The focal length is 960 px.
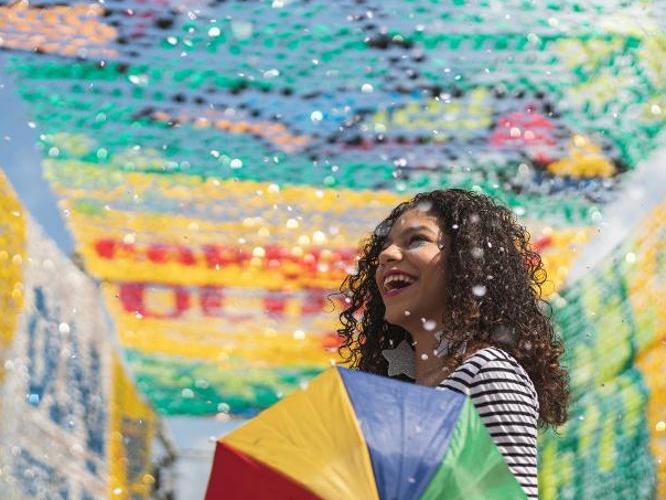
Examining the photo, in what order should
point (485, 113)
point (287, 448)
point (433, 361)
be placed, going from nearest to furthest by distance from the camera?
point (287, 448)
point (433, 361)
point (485, 113)

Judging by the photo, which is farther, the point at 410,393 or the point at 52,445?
the point at 52,445

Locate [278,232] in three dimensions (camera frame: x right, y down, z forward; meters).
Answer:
(-0.28, -0.09, 5.00)

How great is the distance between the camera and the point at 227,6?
4319 mm

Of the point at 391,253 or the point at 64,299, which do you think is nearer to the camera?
the point at 391,253

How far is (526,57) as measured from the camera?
4386 millimetres

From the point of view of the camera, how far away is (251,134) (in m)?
4.60

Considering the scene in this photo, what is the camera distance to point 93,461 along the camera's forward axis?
548cm

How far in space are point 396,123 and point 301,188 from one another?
647 mm

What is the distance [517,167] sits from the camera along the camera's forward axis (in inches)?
179

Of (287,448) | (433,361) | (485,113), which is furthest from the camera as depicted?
(485,113)

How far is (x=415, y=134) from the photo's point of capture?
4.53 metres

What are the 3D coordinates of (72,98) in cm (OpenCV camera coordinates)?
(-122, -71, 449)

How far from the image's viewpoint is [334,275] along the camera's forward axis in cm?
515

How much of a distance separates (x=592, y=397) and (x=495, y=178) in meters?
1.29

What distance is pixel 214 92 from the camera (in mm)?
4489

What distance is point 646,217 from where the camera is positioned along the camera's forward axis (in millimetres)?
4413

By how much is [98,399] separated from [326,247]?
156 centimetres

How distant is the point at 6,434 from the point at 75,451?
54cm

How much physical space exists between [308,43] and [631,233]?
1.75m

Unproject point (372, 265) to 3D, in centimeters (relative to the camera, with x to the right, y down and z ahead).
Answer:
(9, 3, 215)

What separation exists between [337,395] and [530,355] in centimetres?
59

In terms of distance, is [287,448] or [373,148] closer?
[287,448]
